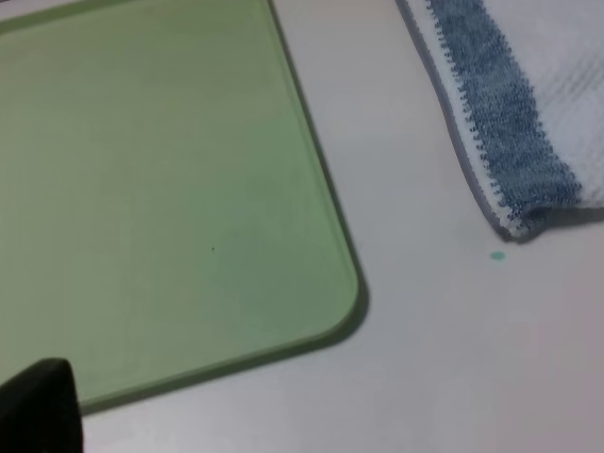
Measure the spot at pixel (163, 37) to the spot at pixel (136, 366), straight line. (Unit: cm) Reply in plain English. Measured in 3D, the distance from the spot at pixel (163, 37) to the spot at pixel (136, 366) is 28.4 cm.
please estimate depth for the spot at pixel (163, 37)
(Unit: cm) Reply in plain English. Measured from the camera, the spot at pixel (163, 37) is 54.3 cm away.
What depth would a depth sensor at the camera report for the spot at pixel (167, 347) (cm)? Reply in plain English. Along the camera's viewing axis, the spot at pixel (167, 347) is 39.5 cm out.
Estimate the real-world distance between the spot at pixel (509, 434) and the spot at pixel (167, 347). (Unit: cm) Reply in plain English. The estimated distance from the spot at pixel (167, 347) to the spot at pixel (509, 434) is 20.2 cm.
Length of the straight line joining the spot at pixel (122, 170) and the spot at pixel (101, 33) (cm)? Reply in plain English. The spot at pixel (122, 170) and the spot at pixel (101, 33) sit about 15.4 cm from each other.
Compute the depth of the spot at pixel (225, 188) in camera coordinates. (Unit: cm) Reply in plain English. As far as I can tell, the spot at pixel (225, 188) is 45.1 cm from the camera.
Can you tell how far the spot at pixel (122, 170) is from the camera (cm)? Reply in plain English. Seen from the camera, the spot at pixel (122, 170) lies at a depth of 47.4 cm.
Would you say the spot at pixel (136, 366) sits under 30 cm away from the camera? (yes/no) no
